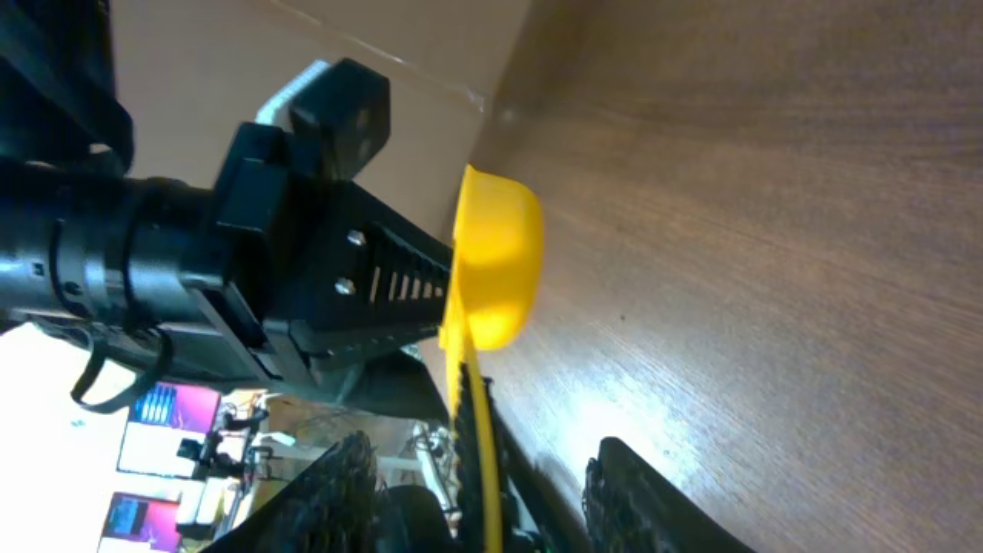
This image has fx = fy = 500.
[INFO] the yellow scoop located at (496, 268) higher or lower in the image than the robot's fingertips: Higher.
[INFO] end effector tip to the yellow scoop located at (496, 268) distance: 2.9 inches.
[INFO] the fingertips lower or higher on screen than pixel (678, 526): Higher.
